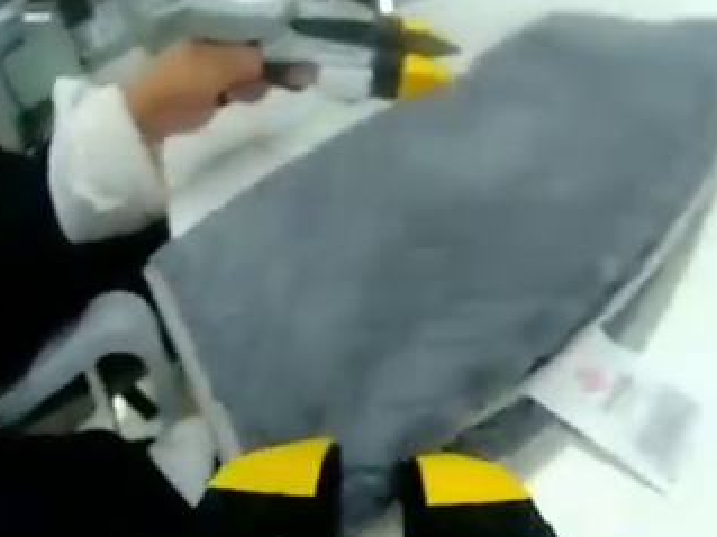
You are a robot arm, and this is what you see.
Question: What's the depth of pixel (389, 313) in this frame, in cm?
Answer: 14.0 cm

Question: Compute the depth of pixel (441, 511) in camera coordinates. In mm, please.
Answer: 81 mm

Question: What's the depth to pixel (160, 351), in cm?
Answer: 41.0 cm

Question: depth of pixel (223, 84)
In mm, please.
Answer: 268 mm

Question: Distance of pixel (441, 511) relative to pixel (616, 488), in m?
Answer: 0.056 m

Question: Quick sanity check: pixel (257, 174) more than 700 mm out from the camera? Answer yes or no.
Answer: no

